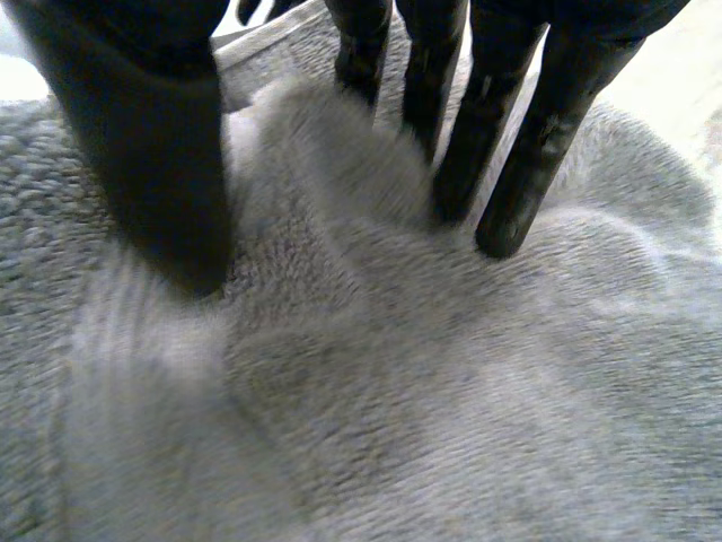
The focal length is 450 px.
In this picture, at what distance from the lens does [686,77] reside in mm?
500

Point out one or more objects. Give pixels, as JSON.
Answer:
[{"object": "towel", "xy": [429, 384]}]

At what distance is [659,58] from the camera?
51.6 cm
